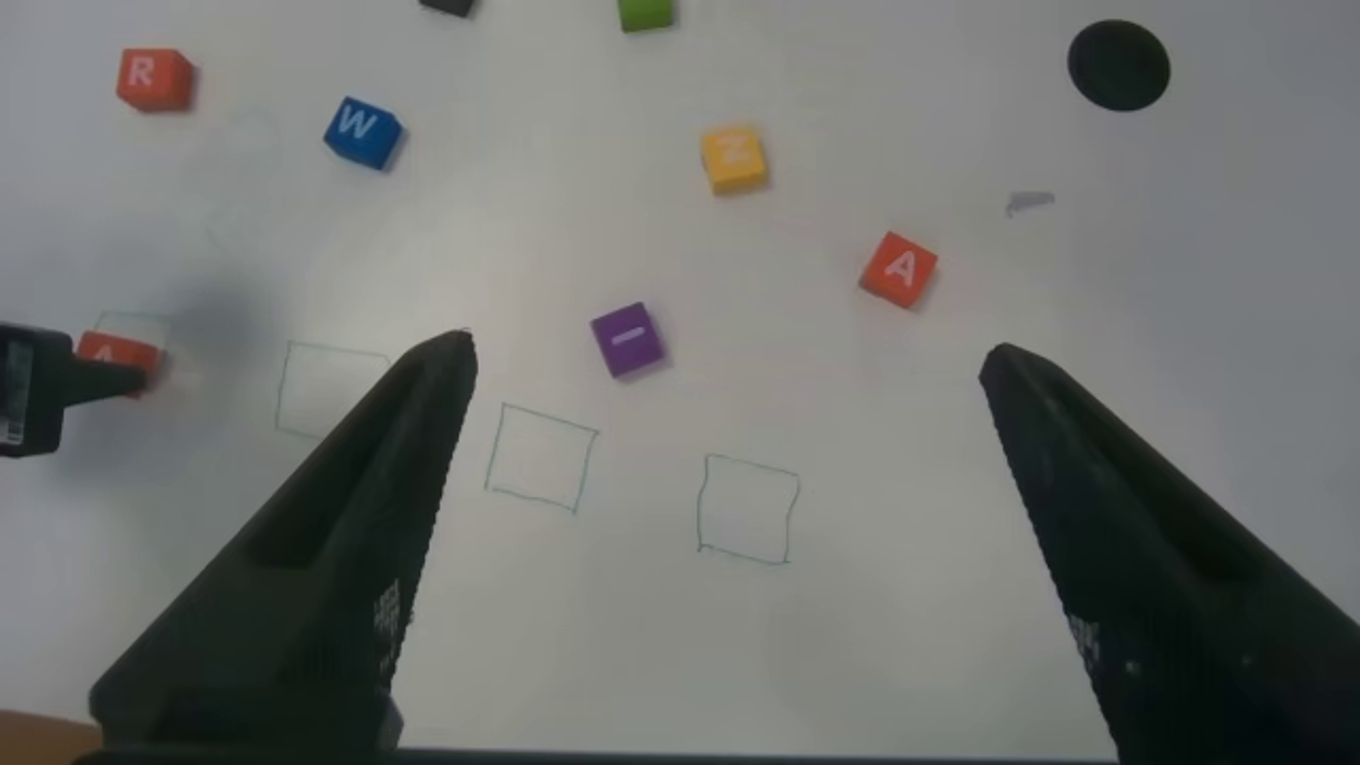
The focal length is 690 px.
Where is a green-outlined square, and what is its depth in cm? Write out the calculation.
Position in the image: (540, 453)
Opposite edges: (493, 445), (587, 471)
Span in pixels = √((587 - 493)² + (471 - 445)²) = 98 px
Actual span ≈ 5.2 cm
Distance from the camera = focal length × actual span / span in pixels = 690 × 5.2 / 98 = 36.6 cm
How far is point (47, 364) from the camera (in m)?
0.27
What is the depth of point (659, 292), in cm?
37.8
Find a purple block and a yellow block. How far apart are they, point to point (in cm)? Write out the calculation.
Purple block: pixel (625, 330), depth ≈ 35.8 cm
Yellow block: pixel (734, 158), depth ≈ 37.4 cm
Gap in the image plane ≈ 11.1 cm
Depth gap = 37.4 - 35.8 = 1.6 cm
Distance = √(gap in the image plane² + depth gap²) = √(11.1² + 1.6²) = 11.2 cm
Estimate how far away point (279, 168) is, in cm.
39.2
